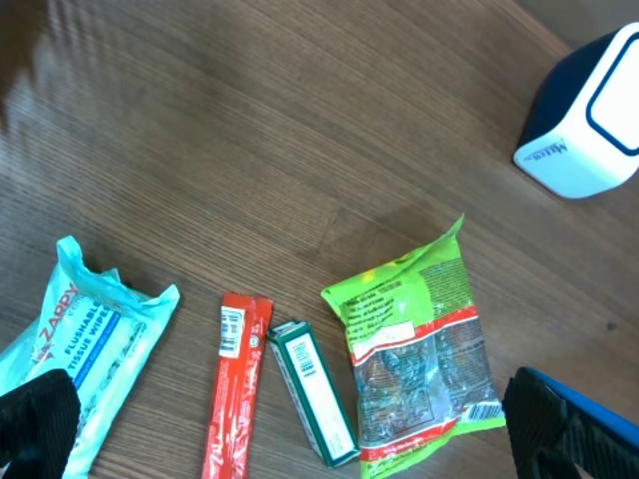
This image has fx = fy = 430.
20 inches: is the surface at x=234, y=64 farther than that from the camera? Answer in JSON.

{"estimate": false}

Distance between the surface at x=216, y=19 and the surface at x=574, y=31 please
Report lengths in inches. Answer in JSON.

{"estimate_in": 14.9}

Between the surface at x=626, y=407 and the surface at x=437, y=350, how far is it? Report lengths in inches. Answer in JSON.

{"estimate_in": 10.4}

